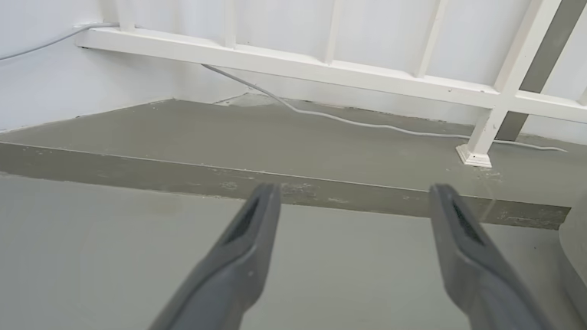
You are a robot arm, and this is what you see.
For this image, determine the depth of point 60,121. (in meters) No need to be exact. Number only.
0.80
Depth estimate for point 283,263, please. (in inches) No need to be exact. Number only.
26
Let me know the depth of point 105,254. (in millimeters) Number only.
644
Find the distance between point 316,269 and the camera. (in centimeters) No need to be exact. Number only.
65
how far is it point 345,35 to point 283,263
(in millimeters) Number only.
477
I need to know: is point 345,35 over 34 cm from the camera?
yes
